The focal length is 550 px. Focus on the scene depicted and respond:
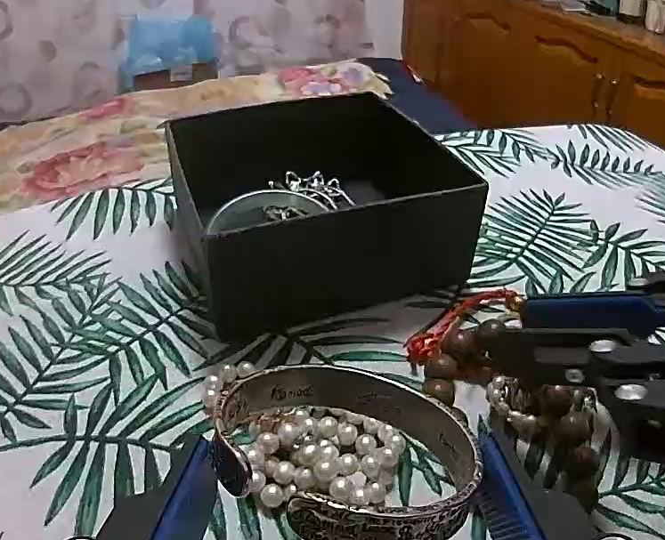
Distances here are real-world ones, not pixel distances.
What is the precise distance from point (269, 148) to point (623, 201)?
245mm

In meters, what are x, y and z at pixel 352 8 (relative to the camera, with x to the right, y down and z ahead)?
(0.072, -1.054, 2.030)

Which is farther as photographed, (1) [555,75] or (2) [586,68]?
(1) [555,75]

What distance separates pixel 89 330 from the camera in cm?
23.8

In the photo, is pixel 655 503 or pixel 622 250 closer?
pixel 655 503

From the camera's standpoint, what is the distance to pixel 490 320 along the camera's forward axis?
24.3cm

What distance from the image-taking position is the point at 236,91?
1344 mm

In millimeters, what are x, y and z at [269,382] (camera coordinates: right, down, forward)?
(-15, 27, 131)

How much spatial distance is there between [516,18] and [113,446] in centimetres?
177.7

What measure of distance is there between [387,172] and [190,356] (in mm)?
163

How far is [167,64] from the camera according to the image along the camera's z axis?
180.2 centimetres

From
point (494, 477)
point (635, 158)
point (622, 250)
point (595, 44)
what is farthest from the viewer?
point (595, 44)

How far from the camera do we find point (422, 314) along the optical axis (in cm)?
25.1

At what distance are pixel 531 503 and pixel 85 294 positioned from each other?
0.236 metres

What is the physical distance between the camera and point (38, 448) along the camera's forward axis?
18.4cm

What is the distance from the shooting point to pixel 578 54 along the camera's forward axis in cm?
138.2

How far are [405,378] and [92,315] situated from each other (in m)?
0.150

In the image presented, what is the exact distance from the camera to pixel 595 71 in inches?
52.62

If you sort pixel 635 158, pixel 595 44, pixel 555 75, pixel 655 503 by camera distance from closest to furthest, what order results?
pixel 655 503, pixel 635 158, pixel 595 44, pixel 555 75

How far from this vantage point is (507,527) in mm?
93

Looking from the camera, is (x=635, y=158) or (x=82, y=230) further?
(x=635, y=158)

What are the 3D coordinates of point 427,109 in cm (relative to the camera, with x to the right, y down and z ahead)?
(22.8, -39.1, 128.0)

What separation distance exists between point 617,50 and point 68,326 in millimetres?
1482
